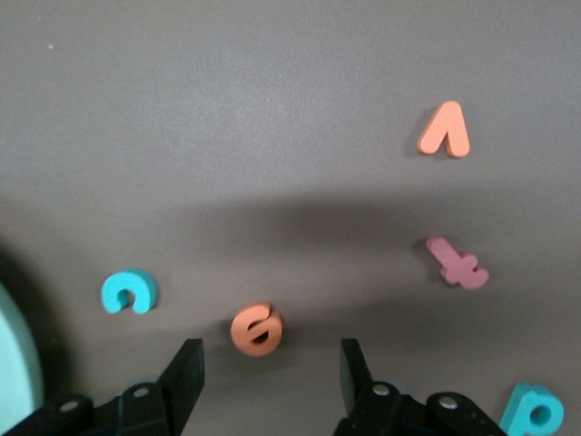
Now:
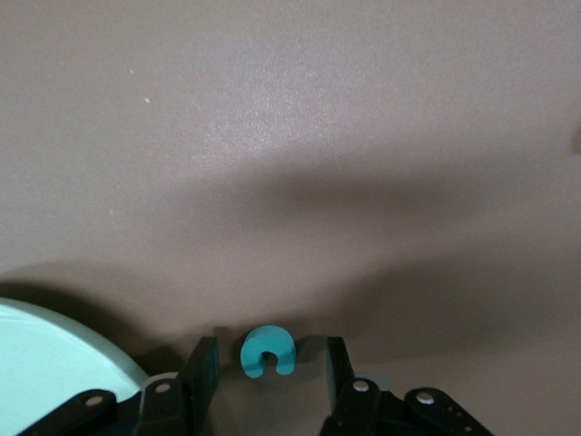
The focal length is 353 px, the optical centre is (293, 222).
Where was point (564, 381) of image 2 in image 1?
[380, 352]
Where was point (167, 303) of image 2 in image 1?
[44, 234]
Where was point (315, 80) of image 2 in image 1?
[200, 57]
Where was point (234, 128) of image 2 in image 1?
[125, 86]
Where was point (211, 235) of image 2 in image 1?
[93, 178]
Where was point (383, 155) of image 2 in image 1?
[249, 132]
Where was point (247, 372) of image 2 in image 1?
[105, 306]
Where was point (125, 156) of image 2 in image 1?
[23, 93]
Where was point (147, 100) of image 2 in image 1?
[50, 47]
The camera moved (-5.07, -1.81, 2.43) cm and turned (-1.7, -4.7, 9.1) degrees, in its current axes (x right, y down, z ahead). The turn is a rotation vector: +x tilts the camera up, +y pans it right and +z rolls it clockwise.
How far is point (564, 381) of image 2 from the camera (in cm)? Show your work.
Same point in image 1: (380, 352)
Lens distortion: small
Corrected for the turn = (380, 352) rotated by (1.7, 4.7, -9.1) degrees = (429, 326)
Disparity in x = 429 - 564 = -135 px
Pixels from centre = 429 - 293 = 136 px
Depth = (focal length · move right - pixels from centre · move ahead) / disparity = (353 · (-5.07) - 136 · 2.43) / (-135) = (-1789.71 - 330.48) / (-135) = -2120.19 / (-135) = 15.7 cm
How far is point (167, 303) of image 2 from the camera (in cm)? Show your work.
Same point in image 1: (44, 234)
Lens distortion: small
Corrected for the turn = (44, 234) rotated by (1.7, 4.7, -9.1) degrees = (89, 258)
Disparity in x = 89 - 167 = -78 px
Pixels from centre = 89 - 293 = -204 px
Depth = (focal length · move right - pixels from centre · move ahead) / disparity = (353 · (-5.07) - (-204) · 2.43) / (-78) = (-1789.71 - (-495.72)) / (-78) = -1293.99 / (-78) = 16.6 cm
